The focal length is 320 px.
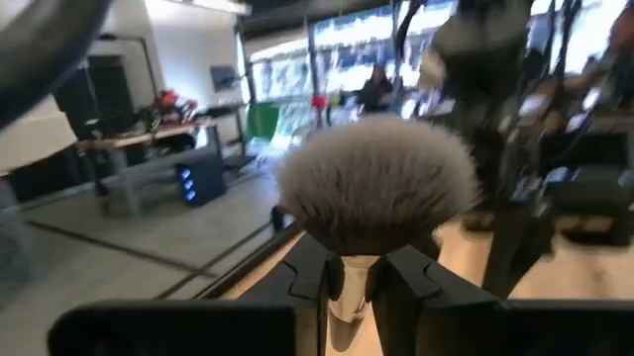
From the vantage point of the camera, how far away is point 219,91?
446.1 centimetres

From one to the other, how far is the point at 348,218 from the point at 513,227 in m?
0.182

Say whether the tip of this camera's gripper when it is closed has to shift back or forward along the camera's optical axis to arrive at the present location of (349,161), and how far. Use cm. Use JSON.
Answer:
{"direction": "back", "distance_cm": 4.4}

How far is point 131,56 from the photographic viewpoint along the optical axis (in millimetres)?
3990

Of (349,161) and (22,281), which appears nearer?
(349,161)

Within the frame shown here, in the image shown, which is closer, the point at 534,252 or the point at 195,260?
the point at 534,252

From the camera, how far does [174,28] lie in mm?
4194

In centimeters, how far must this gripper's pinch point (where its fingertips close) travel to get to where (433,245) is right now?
20.3

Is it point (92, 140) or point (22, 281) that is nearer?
point (22, 281)

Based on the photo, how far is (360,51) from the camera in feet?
13.249

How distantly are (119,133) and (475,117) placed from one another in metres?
3.960

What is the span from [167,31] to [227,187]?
2199 mm

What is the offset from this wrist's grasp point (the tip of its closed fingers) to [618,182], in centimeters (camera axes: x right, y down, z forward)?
(16.5, -1.8, 7.6)

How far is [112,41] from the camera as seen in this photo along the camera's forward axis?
12.624 feet

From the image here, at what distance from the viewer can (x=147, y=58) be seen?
407.5 cm

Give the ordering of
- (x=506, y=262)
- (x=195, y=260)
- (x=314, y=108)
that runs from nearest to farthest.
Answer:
(x=506, y=262) < (x=195, y=260) < (x=314, y=108)

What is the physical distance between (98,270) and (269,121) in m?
2.895

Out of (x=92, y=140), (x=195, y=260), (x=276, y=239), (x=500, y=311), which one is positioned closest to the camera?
(x=500, y=311)

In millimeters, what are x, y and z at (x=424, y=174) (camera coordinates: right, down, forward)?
(22, -1, 66)

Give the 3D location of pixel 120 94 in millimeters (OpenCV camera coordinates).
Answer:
(-2462, -1077, 3941)

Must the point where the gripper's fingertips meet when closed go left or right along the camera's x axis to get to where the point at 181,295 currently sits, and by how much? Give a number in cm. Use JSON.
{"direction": "left", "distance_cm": 87.1}

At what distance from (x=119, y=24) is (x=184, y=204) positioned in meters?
2.367

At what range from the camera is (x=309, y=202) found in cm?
6.7

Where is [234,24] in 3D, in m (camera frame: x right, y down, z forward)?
(-1.236, -2.291, 4.649)

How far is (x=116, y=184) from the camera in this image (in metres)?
3.526

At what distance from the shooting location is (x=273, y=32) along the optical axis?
14.678 feet

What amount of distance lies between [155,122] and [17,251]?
1800 mm
